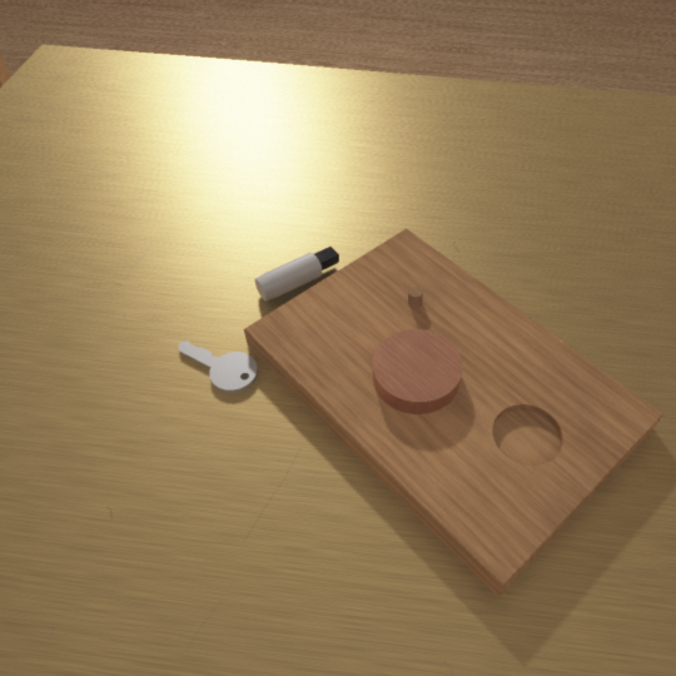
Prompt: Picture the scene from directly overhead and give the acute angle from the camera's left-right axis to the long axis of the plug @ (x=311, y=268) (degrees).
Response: 33 degrees

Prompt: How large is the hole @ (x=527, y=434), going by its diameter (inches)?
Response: 1.1 inches

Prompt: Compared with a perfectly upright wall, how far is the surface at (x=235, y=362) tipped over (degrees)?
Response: 90 degrees

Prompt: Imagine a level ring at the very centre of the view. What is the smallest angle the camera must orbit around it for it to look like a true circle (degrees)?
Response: 39 degrees

